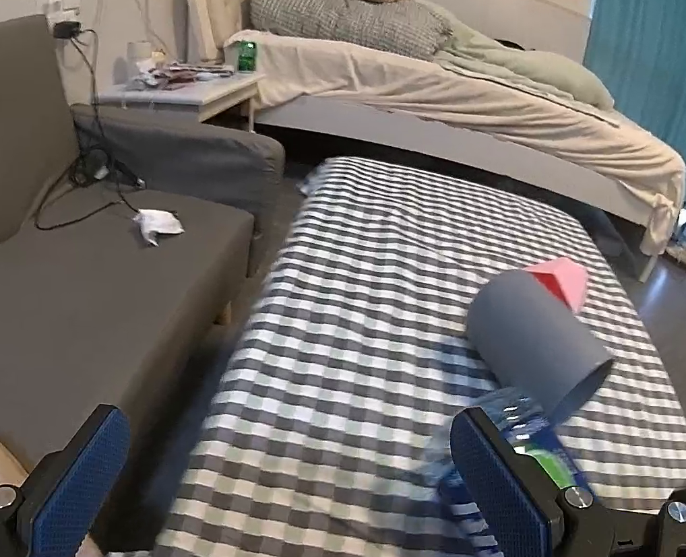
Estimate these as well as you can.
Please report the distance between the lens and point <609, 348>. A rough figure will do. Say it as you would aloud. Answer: Thirteen inches
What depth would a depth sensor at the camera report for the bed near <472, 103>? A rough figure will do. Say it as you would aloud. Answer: Fifty-four inches
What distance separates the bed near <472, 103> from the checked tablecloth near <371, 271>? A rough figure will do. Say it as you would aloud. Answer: Fifty inches
